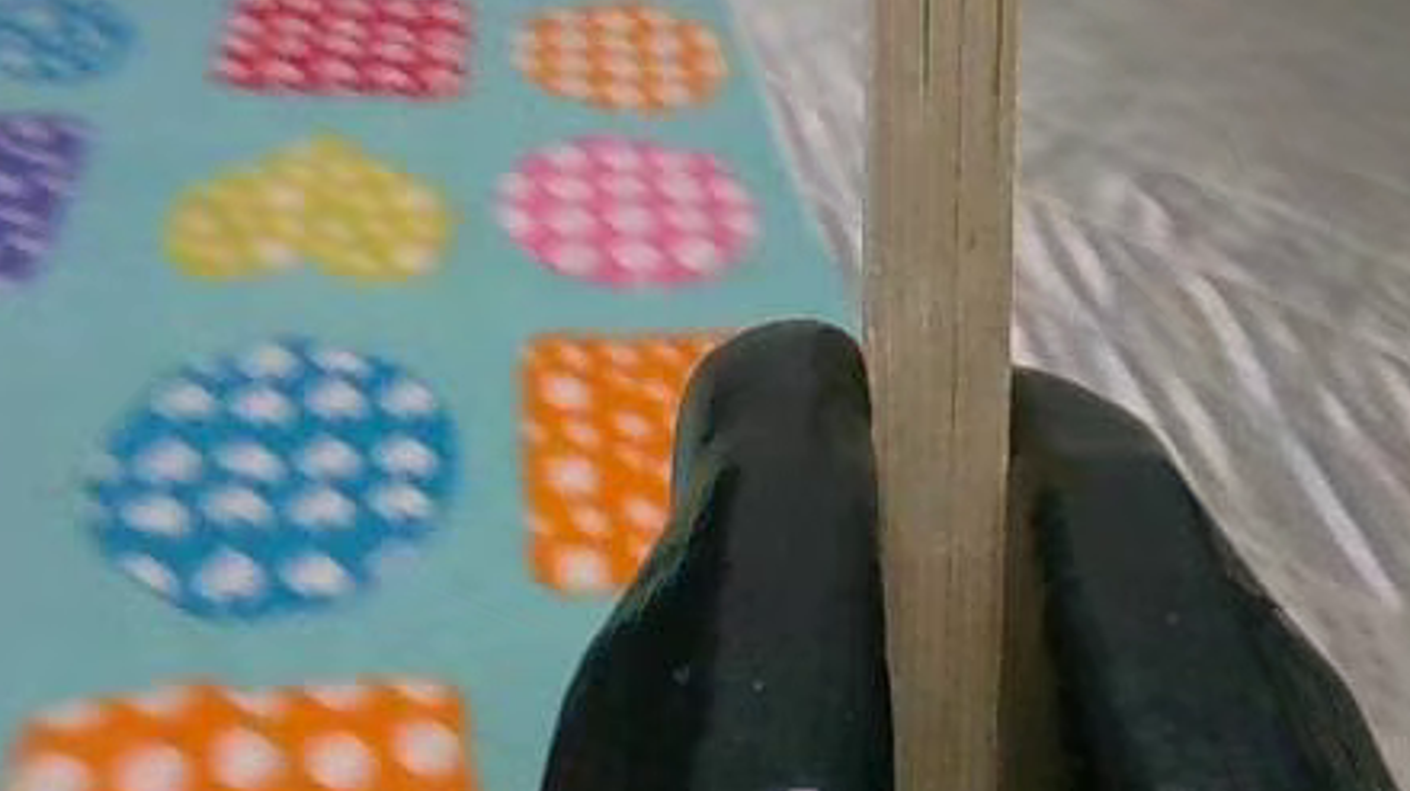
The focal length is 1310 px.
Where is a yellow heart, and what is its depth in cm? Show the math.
Location: (322, 206)
Edges: (174, 208), (447, 208)
Apparent size = 447 - 174 = 273 px
Physical size ≈ 12.3 cm
Distance = focal length · physical size / apparent size = 1310 · 12.3 / 273 = 59.0 cm
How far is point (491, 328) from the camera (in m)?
0.581
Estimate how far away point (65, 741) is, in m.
0.399
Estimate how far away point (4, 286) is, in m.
0.548
